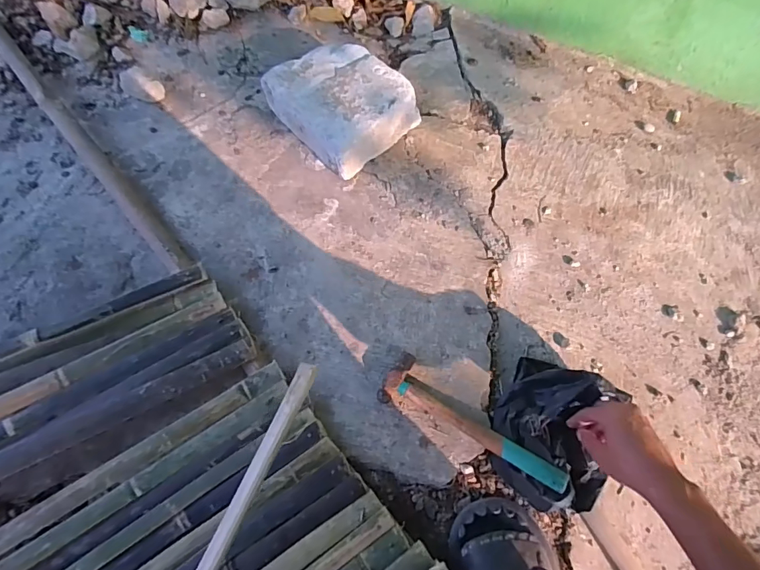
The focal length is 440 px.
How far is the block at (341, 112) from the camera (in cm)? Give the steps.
Endpoints: (274, 66), (360, 171)
Actual size ≈ 24.5 cm
Apparent size = √((360 - 274)² + (171 - 66)²) = 136 px
Distance from the camera = focal length × actual size / apparent size = 440 × 24.5 / 136 = 79.3 cm
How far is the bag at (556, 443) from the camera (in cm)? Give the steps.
Endpoints: (581, 370), (537, 510)
Actual size ≈ 20.7 cm
Apparent size = √((581 - 537)² + (510 - 370)²) = 147 px
Distance from the camera = focal length × actual size / apparent size = 440 × 20.7 / 147 = 62.0 cm
